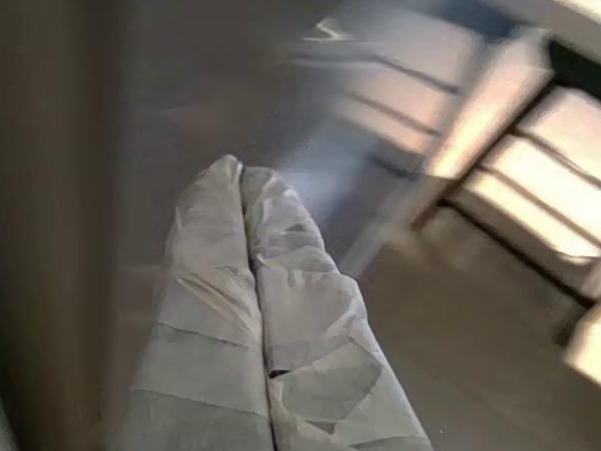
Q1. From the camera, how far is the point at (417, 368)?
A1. around 137.7 centimetres

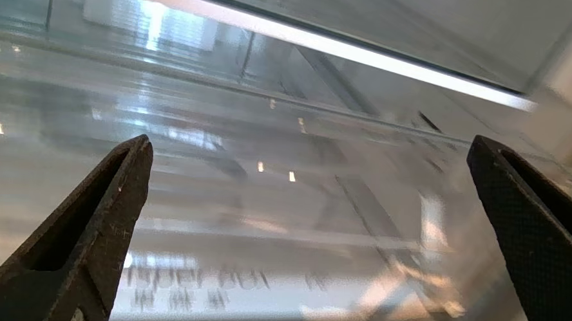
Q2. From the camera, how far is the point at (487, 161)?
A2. around 11.1 centimetres

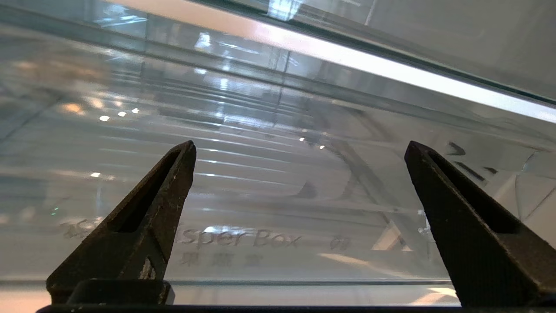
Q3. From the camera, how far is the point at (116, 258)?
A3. around 6.8 centimetres

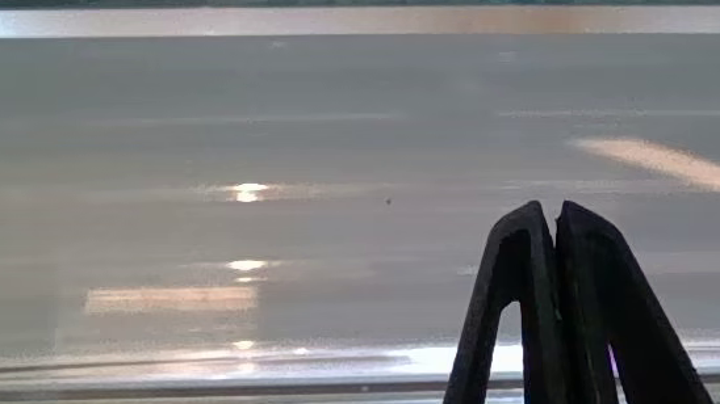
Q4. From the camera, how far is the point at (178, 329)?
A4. around 26.3 centimetres

